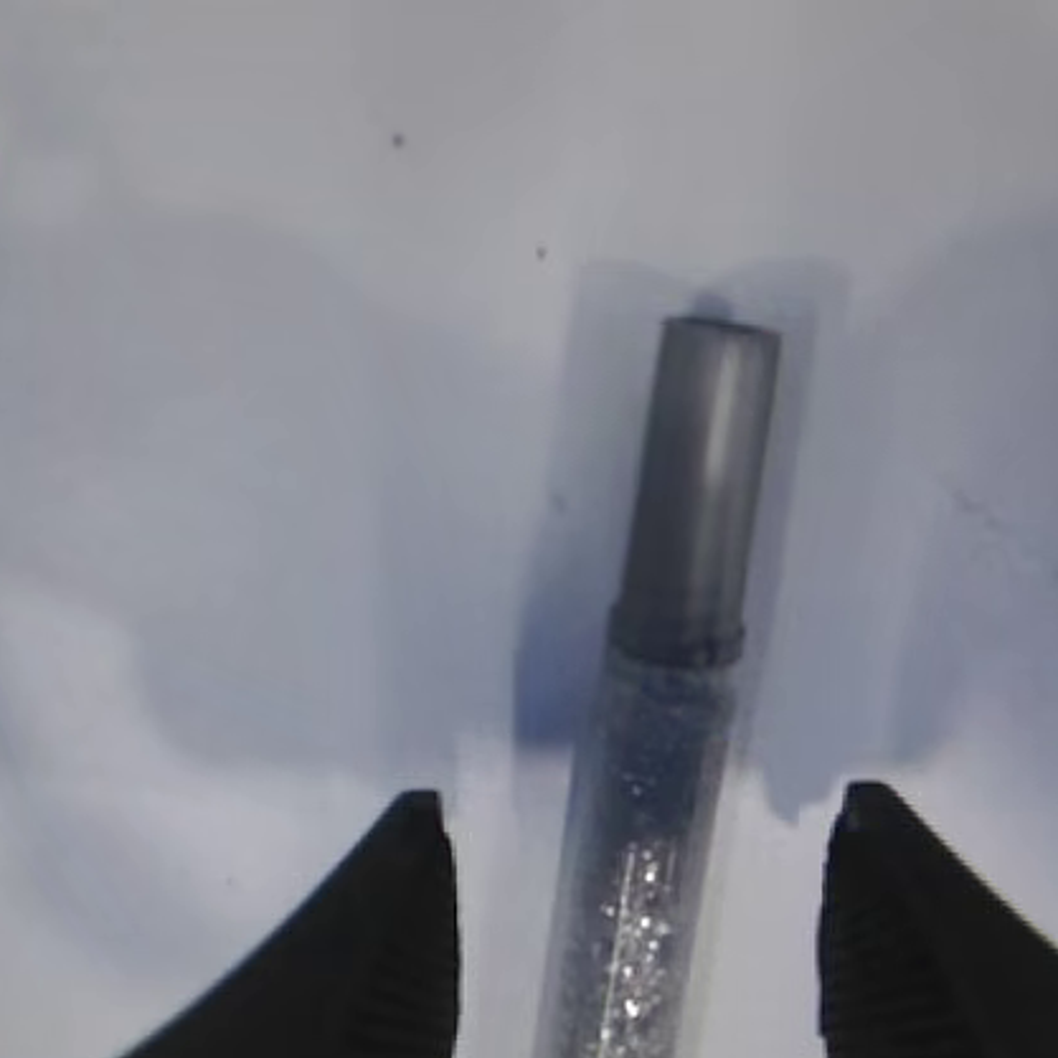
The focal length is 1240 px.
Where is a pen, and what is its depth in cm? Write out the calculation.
Location: (653, 841)
Opposite edges: (578, 761), (718, 786)
Size in the image = √((718 - 578)² + (786 - 761)²) = 142 px
Actual size ≈ 1.5 cm
Distance = focal length · actual size / size in the image = 1240 · 1.5 / 142 = 13.1 cm
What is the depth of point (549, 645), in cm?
13.5
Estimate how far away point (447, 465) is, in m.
0.129
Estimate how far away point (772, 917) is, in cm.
14.4
